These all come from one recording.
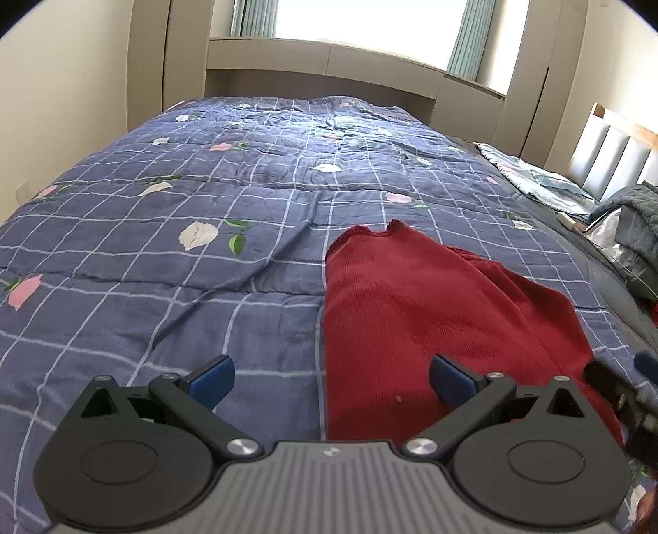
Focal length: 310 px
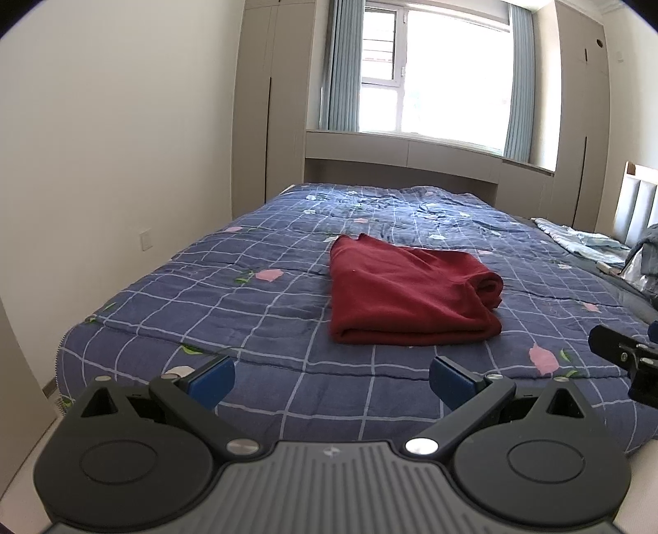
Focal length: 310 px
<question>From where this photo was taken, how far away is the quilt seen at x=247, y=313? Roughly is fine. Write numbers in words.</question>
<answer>Thirty-six centimetres.</answer>
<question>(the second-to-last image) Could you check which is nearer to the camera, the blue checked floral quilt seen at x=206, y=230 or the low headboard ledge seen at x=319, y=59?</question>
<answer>The blue checked floral quilt.</answer>
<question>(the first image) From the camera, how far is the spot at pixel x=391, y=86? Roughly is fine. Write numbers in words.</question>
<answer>One hundred forty-six centimetres.</answer>
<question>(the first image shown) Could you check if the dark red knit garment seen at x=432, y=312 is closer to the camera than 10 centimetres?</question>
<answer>No.</answer>
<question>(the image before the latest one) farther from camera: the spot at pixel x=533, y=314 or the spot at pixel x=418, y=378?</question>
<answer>The spot at pixel x=533, y=314.</answer>
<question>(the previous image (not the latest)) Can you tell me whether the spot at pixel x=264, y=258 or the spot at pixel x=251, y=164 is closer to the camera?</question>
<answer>The spot at pixel x=264, y=258.</answer>
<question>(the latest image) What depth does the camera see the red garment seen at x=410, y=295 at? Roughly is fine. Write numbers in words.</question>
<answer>Thirty-four centimetres.</answer>
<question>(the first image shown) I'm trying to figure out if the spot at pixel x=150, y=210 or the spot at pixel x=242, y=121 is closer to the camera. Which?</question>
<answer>The spot at pixel x=150, y=210.</answer>
